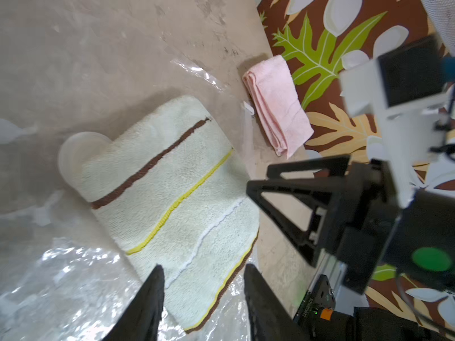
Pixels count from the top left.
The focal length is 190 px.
The gripper tips — how far from the striped towel @ <162, 186> (millimeters)?
Looks like 106 millimetres.
How far to the side of the end effector does the pink towel @ <266, 79> lie (millimeters)?
Best guess: 122 millimetres to the right.
Measure how far the pink towel @ <266, 79> sits above or below the gripper's centerline in the wrist view. (in millimeters)
Moving 61 millimetres up aligns it.
